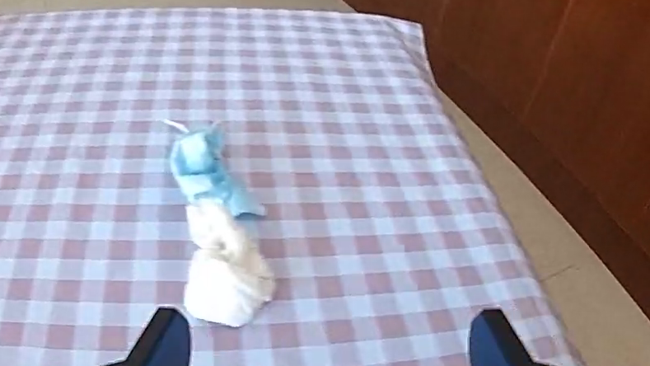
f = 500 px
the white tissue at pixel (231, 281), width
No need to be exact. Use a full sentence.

Side to side, the width of the white tissue at pixel (231, 281) is about 4cm.

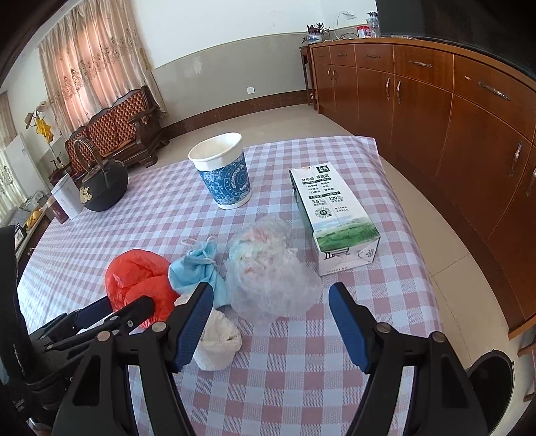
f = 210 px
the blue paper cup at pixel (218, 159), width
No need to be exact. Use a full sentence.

Side to side, the width of the blue paper cup at pixel (218, 159) is about 6cm.

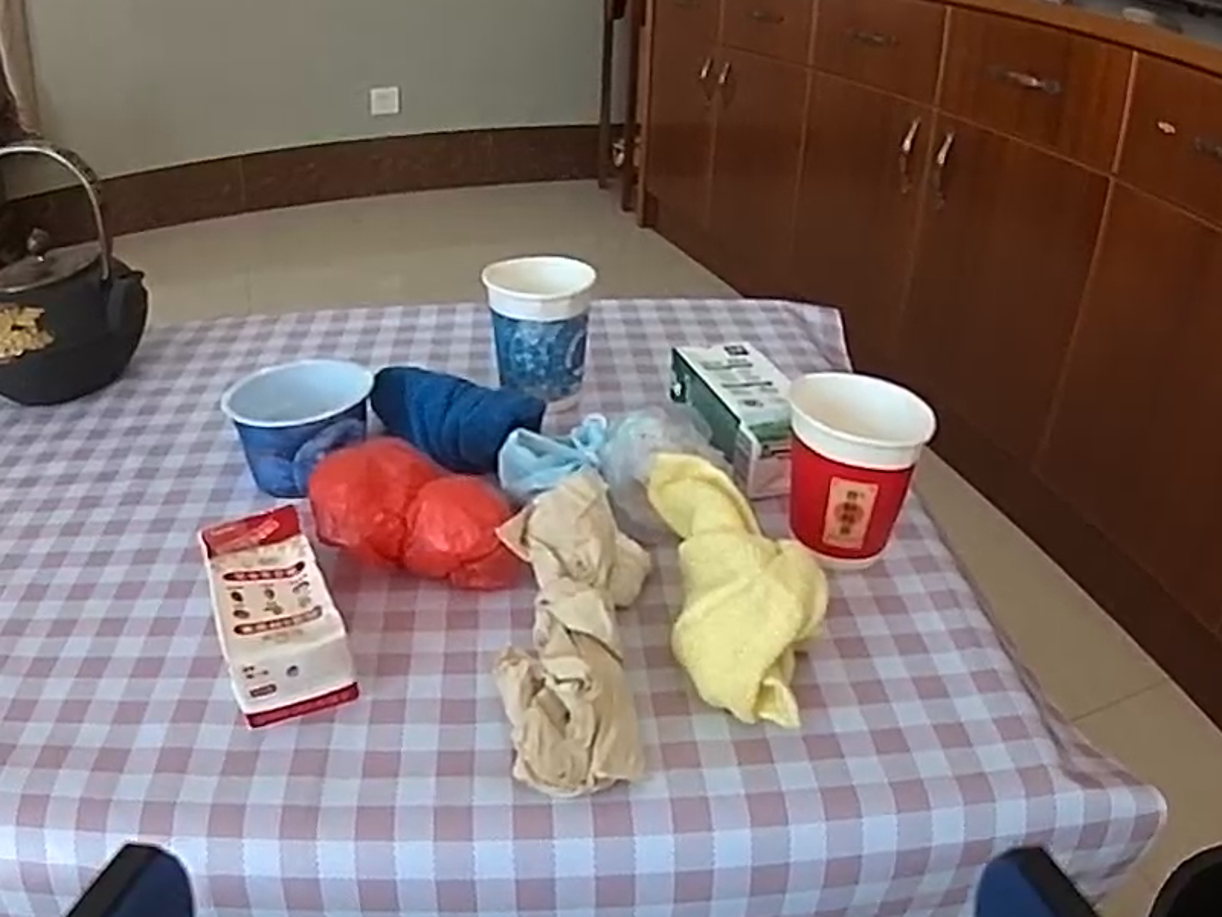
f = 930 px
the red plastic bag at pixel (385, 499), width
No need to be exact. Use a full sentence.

Side to side, the width of the red plastic bag at pixel (385, 499) is about 5cm.

